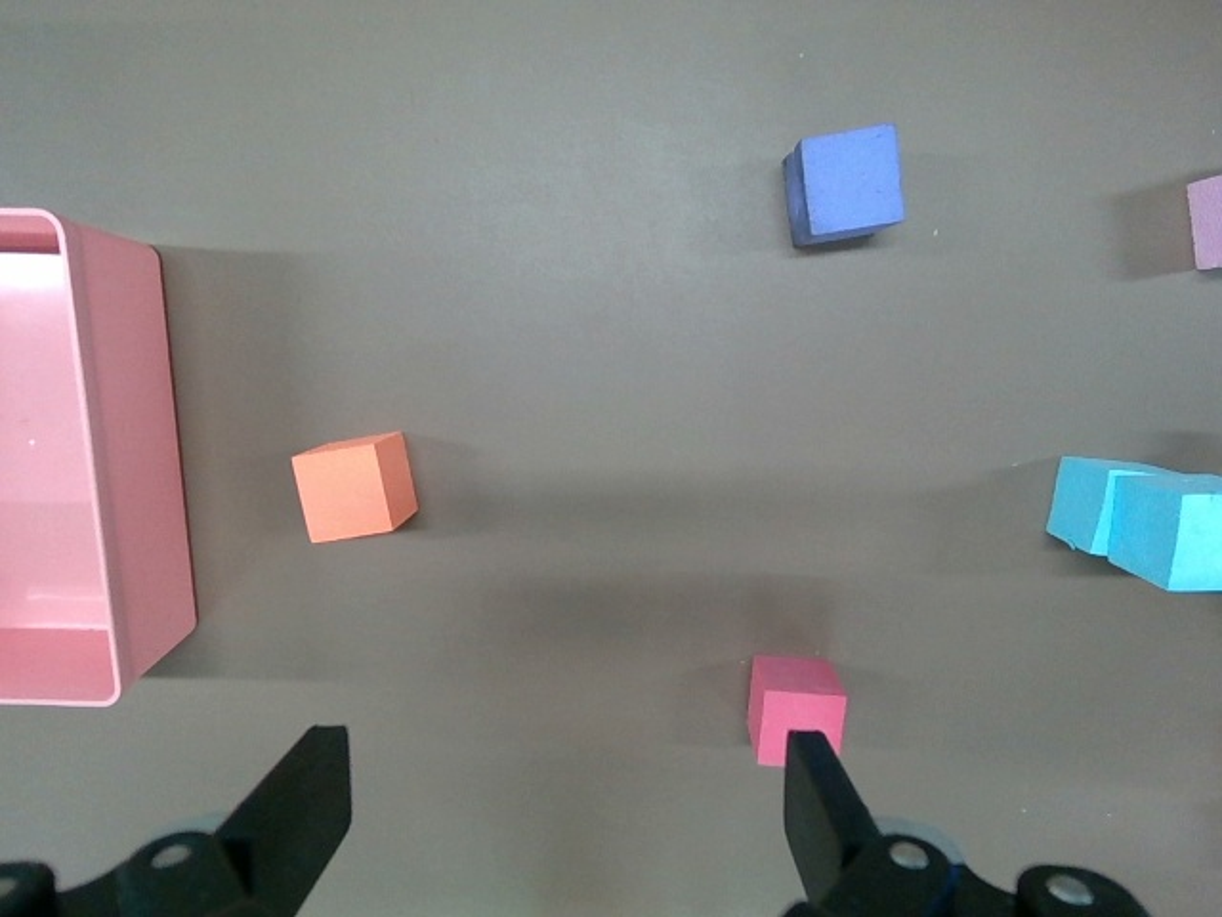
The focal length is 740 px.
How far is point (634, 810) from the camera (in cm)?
60.8
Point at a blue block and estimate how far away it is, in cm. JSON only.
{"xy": [842, 176], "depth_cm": 45.7}
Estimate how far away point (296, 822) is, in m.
0.12
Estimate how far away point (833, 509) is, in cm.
55.7
